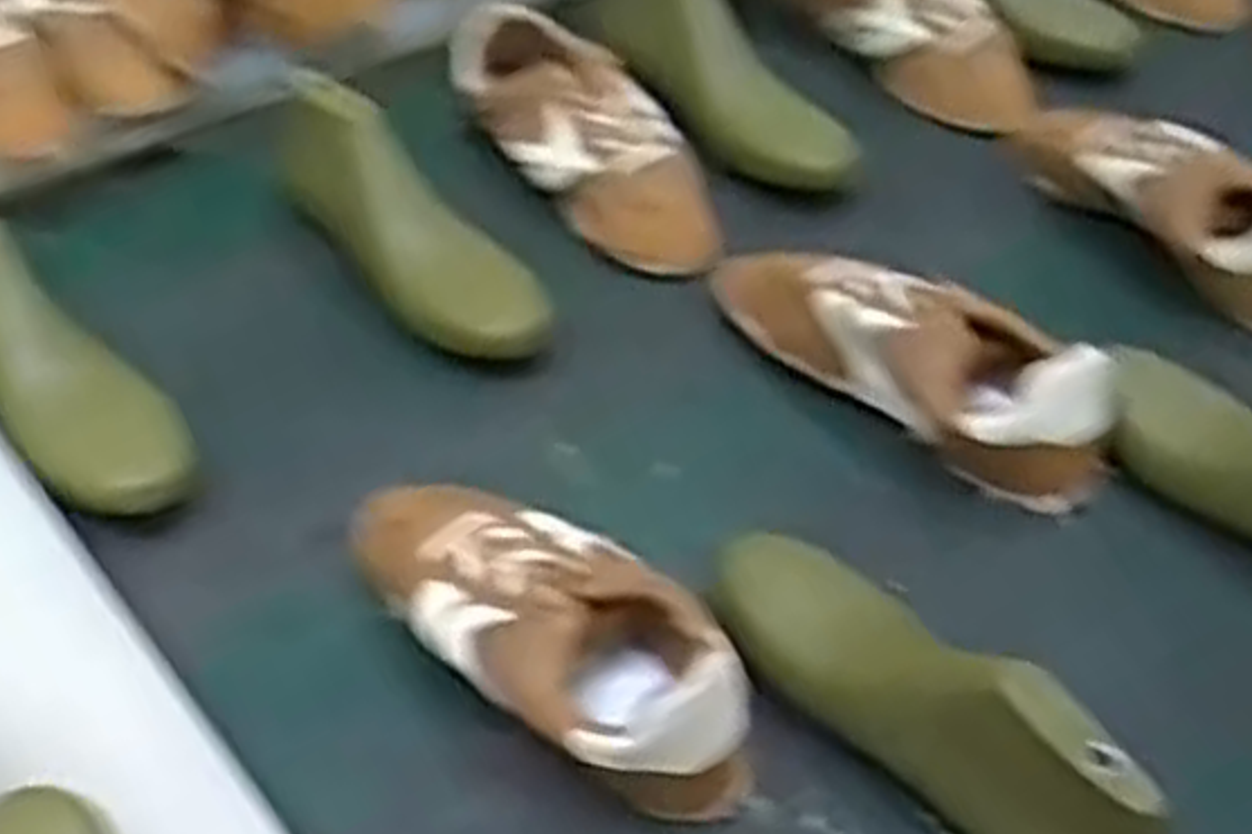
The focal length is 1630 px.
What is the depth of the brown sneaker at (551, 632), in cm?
79.3
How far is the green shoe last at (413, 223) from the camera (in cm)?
98.8
